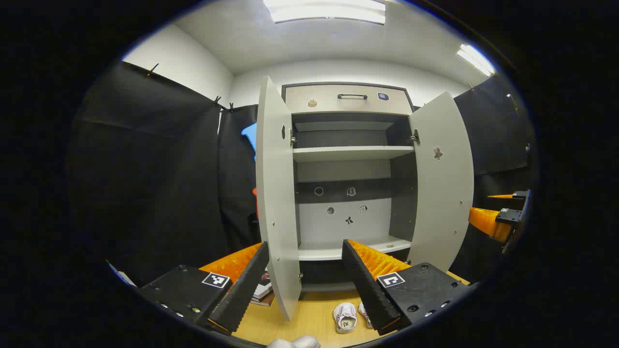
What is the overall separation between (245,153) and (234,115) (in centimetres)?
35.7

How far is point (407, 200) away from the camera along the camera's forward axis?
523mm

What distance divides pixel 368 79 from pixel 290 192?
1582 millimetres

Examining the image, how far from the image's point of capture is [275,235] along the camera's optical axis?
28.0 cm

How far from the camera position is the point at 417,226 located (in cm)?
41.1

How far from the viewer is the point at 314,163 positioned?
2.293ft

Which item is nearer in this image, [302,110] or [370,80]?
[302,110]

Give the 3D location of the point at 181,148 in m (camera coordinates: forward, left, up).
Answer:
(0.625, 0.705, 0.173)

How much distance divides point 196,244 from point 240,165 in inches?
25.06

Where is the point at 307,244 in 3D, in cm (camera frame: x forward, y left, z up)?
(67.2, 0.7, -37.3)

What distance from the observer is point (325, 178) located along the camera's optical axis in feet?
2.281

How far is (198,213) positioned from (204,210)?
0.188 feet

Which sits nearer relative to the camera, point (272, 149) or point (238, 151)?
point (272, 149)

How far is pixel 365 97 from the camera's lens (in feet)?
1.566

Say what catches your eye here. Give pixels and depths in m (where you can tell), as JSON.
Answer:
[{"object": "shoe cabinet", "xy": [348, 154]}, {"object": "dark handle", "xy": [352, 96], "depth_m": 0.485}]

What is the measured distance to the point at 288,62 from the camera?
1313 mm

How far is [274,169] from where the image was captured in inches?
12.19

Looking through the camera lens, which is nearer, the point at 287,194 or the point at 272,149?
the point at 272,149
